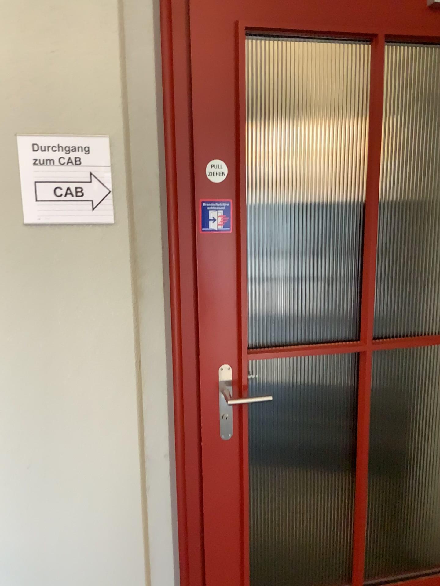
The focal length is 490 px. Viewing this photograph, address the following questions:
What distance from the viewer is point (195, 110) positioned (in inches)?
51.1

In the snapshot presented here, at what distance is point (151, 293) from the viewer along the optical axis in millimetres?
1251

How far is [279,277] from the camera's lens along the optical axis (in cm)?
422

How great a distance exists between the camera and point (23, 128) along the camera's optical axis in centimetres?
116

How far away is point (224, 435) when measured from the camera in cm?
146

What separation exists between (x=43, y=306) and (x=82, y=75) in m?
0.57

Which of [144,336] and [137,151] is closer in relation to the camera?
[137,151]

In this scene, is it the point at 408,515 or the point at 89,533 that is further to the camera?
the point at 408,515

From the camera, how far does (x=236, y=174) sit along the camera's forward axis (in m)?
1.32

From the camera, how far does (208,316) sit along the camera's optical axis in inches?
54.9

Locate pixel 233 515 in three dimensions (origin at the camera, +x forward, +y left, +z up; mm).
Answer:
(1517, -46, -714)

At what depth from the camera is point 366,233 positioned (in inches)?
57.4

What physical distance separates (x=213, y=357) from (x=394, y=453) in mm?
1228

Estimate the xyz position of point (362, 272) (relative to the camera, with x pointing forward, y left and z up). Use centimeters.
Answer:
(147, -43, 4)

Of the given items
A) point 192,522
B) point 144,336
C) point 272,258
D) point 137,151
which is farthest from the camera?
point 272,258

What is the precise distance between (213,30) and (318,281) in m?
3.10

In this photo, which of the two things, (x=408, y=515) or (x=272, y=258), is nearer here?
(x=408, y=515)

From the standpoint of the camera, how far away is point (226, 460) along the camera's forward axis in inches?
58.0

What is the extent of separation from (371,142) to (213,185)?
0.47 m

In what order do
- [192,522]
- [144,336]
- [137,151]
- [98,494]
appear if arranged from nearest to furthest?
[137,151] → [144,336] → [98,494] → [192,522]

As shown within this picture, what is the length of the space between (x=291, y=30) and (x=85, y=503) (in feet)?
4.59

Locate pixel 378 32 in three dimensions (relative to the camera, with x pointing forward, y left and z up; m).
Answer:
(1.34, -0.44, 0.70)

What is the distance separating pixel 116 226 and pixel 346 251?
10.9ft
